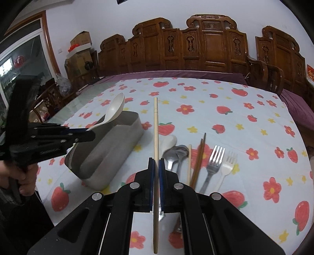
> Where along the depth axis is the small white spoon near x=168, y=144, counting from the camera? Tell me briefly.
About 273 millimetres from the camera.
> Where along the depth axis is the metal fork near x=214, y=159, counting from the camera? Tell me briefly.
About 221 millimetres from the camera.
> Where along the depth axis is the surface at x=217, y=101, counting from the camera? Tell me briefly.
About 379 millimetres from the camera.
